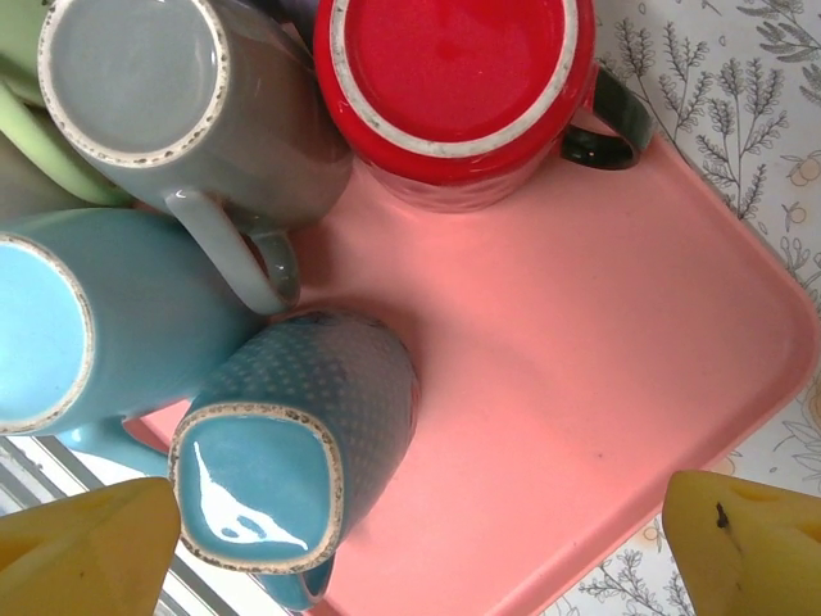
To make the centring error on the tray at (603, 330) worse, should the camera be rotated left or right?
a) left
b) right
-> a
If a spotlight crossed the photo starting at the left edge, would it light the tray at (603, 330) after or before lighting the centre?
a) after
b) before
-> a
